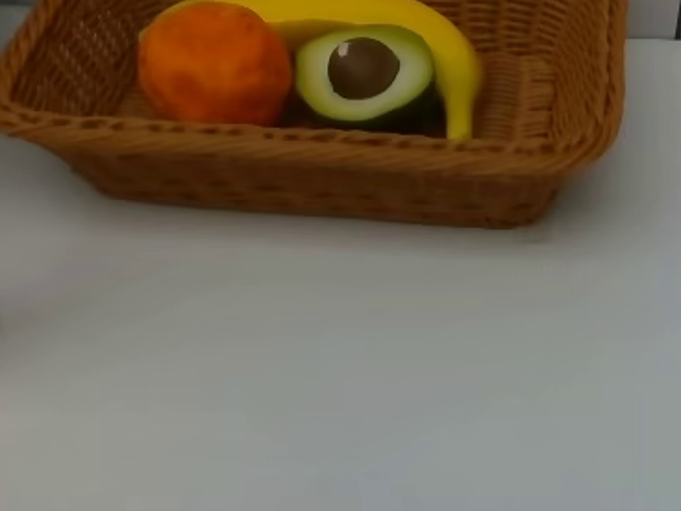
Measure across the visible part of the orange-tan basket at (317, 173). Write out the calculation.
True span: about 30.1 cm
Opposite edges: (1, 54), (624, 88)
Span in the image = sqrt((624 - 1)^2 + (88 - 54)^2) = 624 px
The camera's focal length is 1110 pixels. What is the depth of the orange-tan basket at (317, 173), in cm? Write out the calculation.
Distance from the camera = focal length * true span / span in the image = 1110 * 30.1 / 624 = 53.5 cm
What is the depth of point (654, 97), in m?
0.64
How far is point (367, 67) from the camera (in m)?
0.56
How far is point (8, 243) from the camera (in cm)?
55.7
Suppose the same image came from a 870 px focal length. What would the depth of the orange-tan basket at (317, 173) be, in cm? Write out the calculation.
Distance from the camera = focal length * true span / span in the image = 870 * 30.1 / 624 = 42.0 cm
